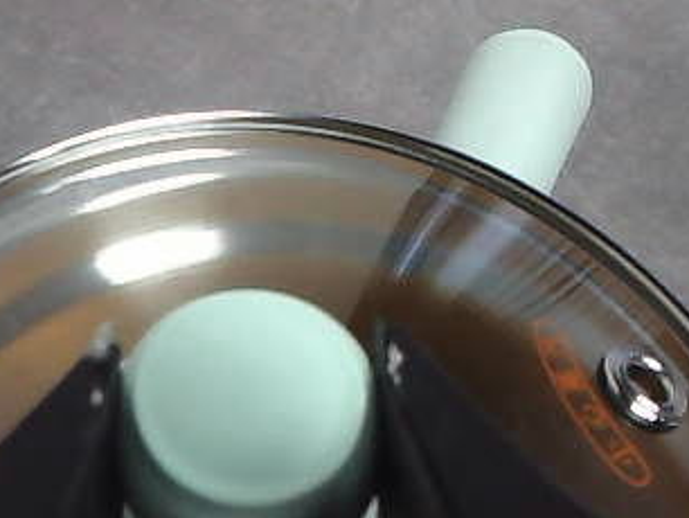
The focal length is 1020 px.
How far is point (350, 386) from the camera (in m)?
0.11
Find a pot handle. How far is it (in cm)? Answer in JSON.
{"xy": [525, 88], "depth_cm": 24.0}
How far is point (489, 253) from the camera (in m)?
0.17
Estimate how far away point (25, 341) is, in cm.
17.0
